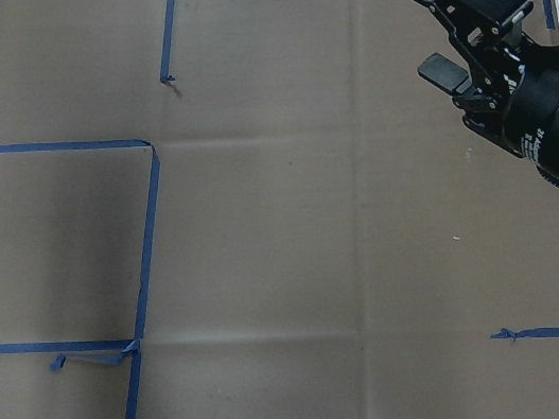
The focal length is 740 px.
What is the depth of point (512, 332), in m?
0.78
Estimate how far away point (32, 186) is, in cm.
88.0
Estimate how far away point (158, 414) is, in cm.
76.6
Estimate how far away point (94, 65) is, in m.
0.95
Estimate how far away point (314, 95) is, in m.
0.91
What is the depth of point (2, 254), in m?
0.85
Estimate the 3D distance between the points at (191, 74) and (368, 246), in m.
0.32
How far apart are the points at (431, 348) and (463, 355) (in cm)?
3.4
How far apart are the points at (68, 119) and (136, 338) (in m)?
0.29
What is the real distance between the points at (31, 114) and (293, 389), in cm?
47.1
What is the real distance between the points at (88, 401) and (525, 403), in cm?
45.0
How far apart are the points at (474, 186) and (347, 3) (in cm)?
29.4
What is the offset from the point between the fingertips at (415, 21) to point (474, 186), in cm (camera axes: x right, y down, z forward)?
9.8, 13.6, 31.2
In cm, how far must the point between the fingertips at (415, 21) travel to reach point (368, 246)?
35.7
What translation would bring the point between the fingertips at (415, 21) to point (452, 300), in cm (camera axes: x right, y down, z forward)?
6.6, 25.6, 26.2
